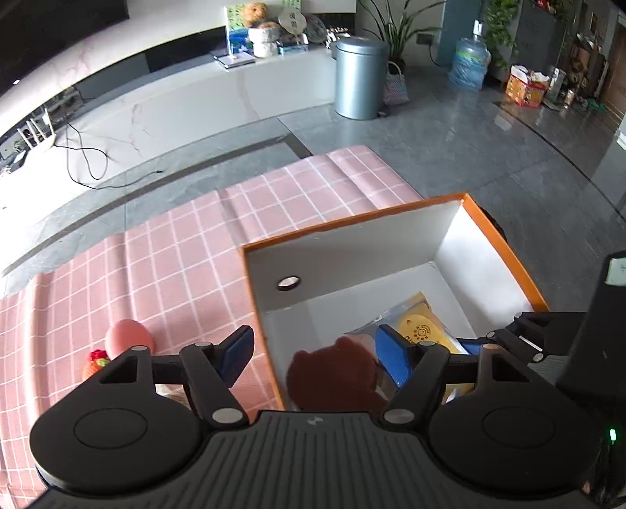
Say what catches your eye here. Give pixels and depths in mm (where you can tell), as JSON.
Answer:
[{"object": "pink checked cloth", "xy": [187, 242], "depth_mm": 358}, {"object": "water bottle", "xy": [469, 62]}, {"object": "orange-rimmed white box", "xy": [352, 223], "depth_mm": 226}, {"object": "pink egg-shaped toy", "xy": [129, 336], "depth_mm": 239}, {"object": "metal bin", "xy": [360, 78], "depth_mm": 1123}]

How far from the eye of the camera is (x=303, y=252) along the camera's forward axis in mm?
236

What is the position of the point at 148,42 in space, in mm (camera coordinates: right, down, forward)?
(-781, -1024, 903)

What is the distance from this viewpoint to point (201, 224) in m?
0.38

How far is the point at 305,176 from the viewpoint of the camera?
42.5cm

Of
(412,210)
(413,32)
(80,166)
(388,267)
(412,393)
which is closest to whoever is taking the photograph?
(412,393)

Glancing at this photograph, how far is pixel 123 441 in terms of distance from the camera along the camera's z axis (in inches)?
1.74

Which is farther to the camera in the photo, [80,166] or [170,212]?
[80,166]

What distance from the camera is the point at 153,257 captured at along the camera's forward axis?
0.34 metres

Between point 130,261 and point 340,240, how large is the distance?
11.54 inches

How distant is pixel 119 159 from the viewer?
3.519 feet

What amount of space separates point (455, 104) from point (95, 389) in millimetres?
1987

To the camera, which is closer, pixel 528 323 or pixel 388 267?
pixel 528 323

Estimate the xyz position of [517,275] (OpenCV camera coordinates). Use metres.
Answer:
(0.174, 0.012, 0.207)

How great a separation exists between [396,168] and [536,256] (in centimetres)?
64.7

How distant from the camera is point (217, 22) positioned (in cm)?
99.8

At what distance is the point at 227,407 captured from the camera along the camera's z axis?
0.204 feet

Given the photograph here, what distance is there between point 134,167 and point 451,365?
1479 mm
